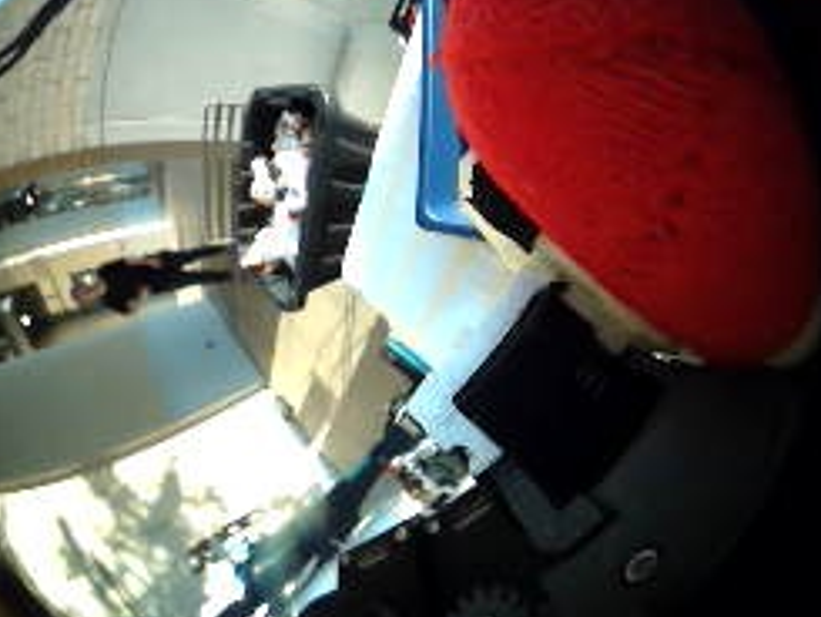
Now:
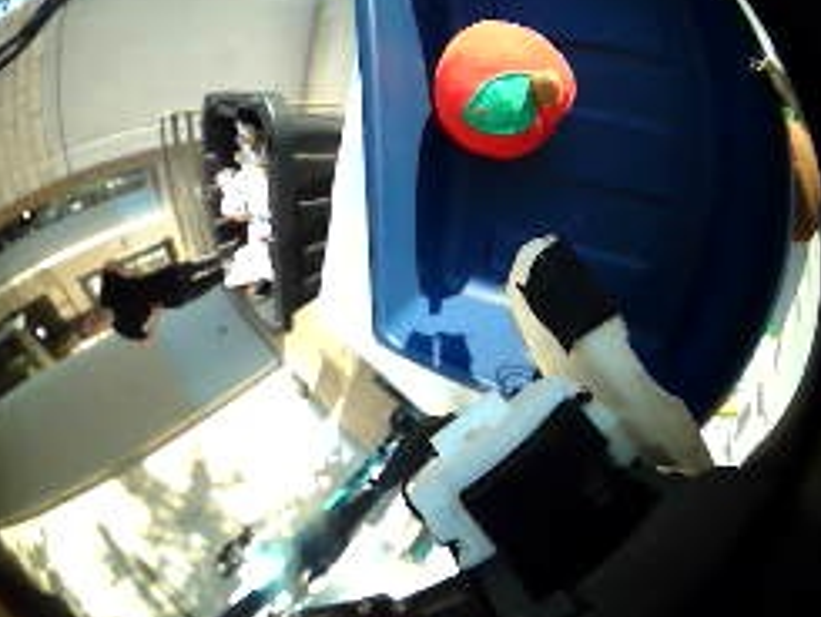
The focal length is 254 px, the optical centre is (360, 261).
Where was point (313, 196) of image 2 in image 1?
[346, 181]
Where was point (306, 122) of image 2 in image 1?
[349, 115]
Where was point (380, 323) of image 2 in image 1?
[425, 206]
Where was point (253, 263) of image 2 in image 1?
[274, 242]
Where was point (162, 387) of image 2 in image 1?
[141, 392]
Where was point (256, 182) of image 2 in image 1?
[293, 165]
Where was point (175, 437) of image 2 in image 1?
[149, 445]
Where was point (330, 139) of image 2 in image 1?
[364, 136]
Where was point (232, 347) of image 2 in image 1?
[218, 362]
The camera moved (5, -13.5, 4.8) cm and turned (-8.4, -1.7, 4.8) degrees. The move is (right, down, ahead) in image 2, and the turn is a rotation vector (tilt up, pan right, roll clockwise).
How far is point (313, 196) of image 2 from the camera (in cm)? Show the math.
Same point in image 1: (346, 181)
Lens distortion: small
Without the rotation = (346, 181) rotated by (8.4, 1.7, -4.8) degrees = (344, 139)
Disparity in y = 139 - 196 = -57 px
Pixels from centre = 139 - 261 = -122 px
Depth = (focal length × move down - pixels from centre × move ahead) / disparity = (254 × (-13.5) - (-122) × 4.8) / (-57) = (-3429 - (-585.6)) / (-57) = -2843.4 / (-57) = 49.9 cm
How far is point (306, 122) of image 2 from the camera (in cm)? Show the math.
Same point in image 1: (349, 115)
Lens distortion: too large to triangulate
Depth by eye ≈ 41.1 cm
